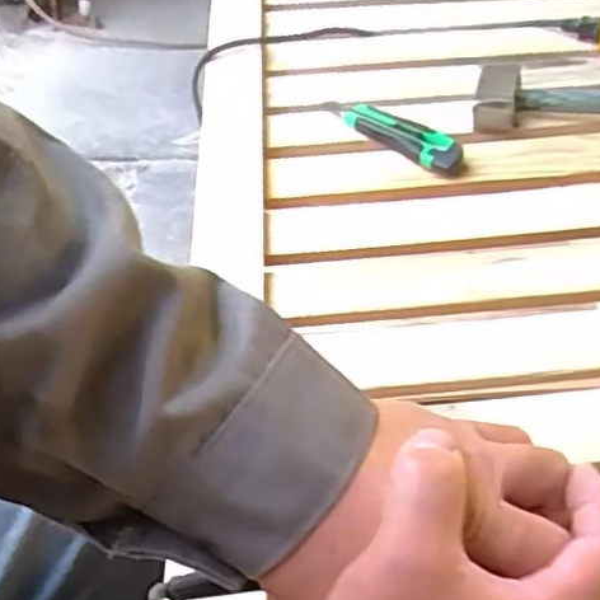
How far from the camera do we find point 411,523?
0.229 meters

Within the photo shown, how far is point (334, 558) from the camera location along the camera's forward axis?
0.824 ft

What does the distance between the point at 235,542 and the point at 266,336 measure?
0.078 m

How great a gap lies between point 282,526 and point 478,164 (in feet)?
1.728

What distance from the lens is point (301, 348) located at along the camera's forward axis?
28.9cm

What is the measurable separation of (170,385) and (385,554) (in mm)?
94

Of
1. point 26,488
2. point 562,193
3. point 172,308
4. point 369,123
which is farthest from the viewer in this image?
point 369,123

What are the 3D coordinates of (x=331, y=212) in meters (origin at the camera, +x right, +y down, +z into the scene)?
(0.030, -0.077, 0.682)

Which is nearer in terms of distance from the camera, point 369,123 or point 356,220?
point 356,220

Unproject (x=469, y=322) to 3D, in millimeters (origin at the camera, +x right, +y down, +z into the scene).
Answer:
(134, 18, 567)

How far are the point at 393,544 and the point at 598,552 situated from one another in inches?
3.14

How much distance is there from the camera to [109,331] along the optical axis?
242 mm

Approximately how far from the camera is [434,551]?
224 mm

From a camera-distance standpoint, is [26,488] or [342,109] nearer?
[26,488]

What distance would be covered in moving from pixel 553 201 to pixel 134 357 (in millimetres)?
522

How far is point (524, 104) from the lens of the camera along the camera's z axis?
756 mm

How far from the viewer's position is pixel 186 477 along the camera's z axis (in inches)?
10.02

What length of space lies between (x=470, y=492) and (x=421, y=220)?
1.446 ft

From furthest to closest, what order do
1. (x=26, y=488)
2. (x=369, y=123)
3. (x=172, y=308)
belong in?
(x=369, y=123)
(x=26, y=488)
(x=172, y=308)

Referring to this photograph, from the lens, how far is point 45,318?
0.774 ft

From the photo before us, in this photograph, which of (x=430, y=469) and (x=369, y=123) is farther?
(x=369, y=123)

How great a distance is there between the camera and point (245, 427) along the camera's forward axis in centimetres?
25.5

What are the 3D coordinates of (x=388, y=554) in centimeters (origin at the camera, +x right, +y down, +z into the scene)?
(2.9, 8.2, 22.6)
